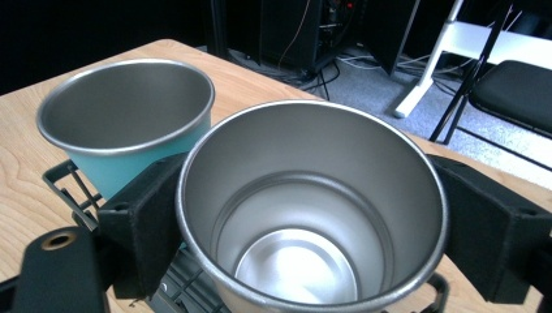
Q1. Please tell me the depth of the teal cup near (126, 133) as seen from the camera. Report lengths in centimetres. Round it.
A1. 19 centimetres

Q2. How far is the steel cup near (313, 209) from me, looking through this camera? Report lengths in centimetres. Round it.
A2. 13 centimetres

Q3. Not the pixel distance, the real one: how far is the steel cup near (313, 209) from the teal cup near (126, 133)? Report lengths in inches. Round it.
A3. 5 inches

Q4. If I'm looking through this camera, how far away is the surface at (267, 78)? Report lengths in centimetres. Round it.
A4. 49 centimetres

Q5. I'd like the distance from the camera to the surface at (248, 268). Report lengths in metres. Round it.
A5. 0.12 metres

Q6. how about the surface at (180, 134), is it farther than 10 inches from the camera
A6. no

